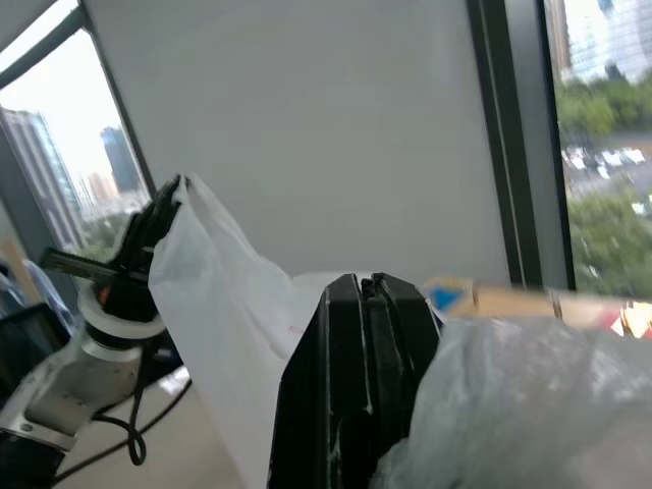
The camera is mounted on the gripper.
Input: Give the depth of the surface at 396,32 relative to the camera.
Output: 788mm
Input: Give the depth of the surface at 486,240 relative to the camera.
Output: 804mm
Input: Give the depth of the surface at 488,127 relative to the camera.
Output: 769mm
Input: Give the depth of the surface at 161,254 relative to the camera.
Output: 218mm
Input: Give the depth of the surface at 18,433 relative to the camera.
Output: 269mm
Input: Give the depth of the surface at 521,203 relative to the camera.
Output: 768mm
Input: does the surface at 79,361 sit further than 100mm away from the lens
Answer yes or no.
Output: yes
